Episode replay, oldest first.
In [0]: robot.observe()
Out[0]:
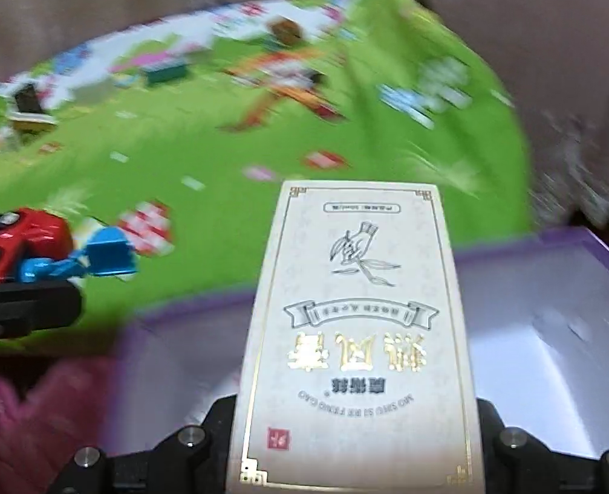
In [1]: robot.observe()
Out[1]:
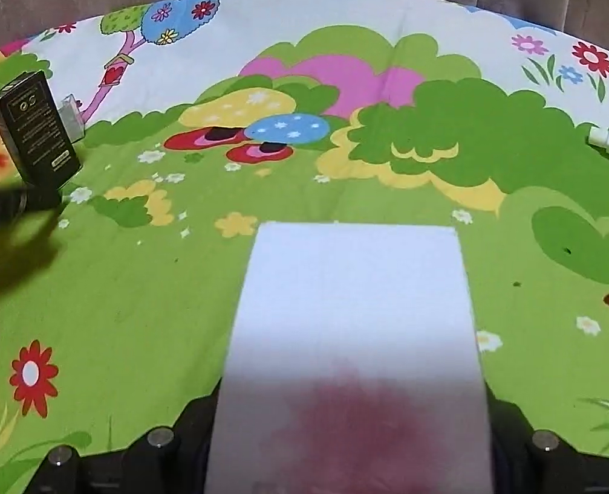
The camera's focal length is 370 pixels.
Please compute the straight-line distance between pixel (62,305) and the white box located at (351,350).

14.7 centimeters

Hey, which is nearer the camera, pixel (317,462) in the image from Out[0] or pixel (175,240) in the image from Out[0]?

pixel (317,462) in the image from Out[0]

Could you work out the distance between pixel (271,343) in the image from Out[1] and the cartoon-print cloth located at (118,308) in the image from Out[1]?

9.4 centimeters

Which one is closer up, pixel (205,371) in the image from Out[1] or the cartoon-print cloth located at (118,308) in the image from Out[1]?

pixel (205,371) in the image from Out[1]

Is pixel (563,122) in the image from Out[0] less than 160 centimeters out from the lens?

yes

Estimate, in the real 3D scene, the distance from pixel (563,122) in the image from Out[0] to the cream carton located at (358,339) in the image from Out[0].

85.1 centimeters

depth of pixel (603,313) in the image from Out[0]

19.5 centimeters

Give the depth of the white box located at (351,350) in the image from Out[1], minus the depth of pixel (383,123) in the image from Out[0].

-21.2 centimeters

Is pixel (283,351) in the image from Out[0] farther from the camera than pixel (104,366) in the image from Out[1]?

no

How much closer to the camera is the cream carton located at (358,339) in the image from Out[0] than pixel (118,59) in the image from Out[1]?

24.3 centimeters

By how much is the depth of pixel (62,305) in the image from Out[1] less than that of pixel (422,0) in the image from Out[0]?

18.1 centimeters

